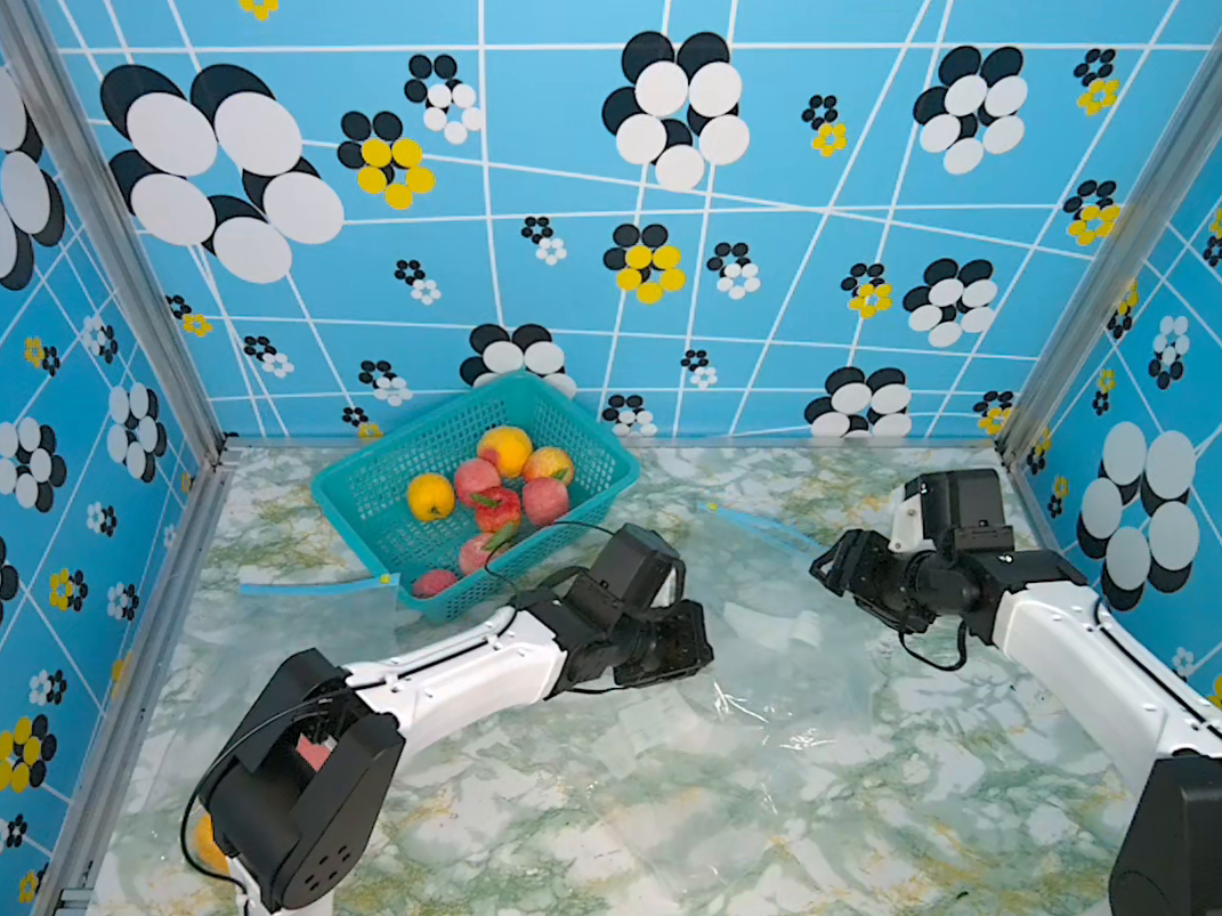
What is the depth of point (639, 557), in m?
0.69
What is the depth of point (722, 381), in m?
1.20
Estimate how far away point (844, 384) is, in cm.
119.9
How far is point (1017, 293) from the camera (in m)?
1.08
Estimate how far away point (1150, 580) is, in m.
0.99
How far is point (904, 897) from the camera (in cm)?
83.2
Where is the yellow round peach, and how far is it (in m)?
(431, 495), 1.102 m
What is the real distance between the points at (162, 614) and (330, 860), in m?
0.73
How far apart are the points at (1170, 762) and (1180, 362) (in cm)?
68.9
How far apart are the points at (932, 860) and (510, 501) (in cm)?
62.2
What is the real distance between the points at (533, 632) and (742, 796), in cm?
39.2
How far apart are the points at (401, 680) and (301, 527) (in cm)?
66.2
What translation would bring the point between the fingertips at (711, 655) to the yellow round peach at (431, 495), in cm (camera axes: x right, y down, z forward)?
-32.6, -17.3, 22.6
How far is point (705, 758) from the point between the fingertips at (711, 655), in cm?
12.7
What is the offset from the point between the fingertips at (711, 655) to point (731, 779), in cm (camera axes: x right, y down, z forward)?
2.7, 13.9, 2.9
